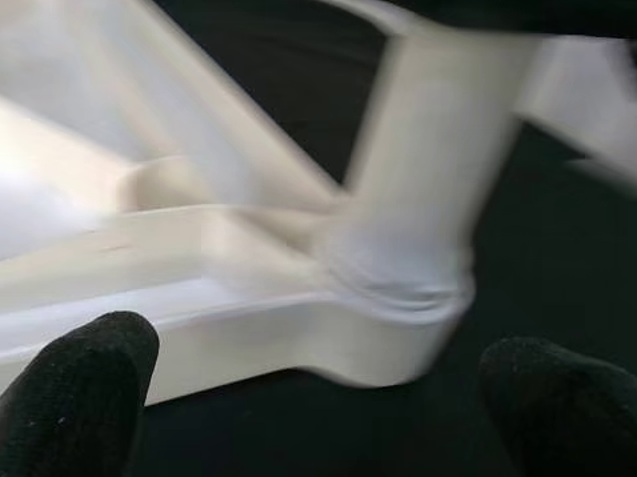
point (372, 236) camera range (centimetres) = 18
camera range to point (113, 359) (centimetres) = 8
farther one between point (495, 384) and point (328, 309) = point (328, 309)
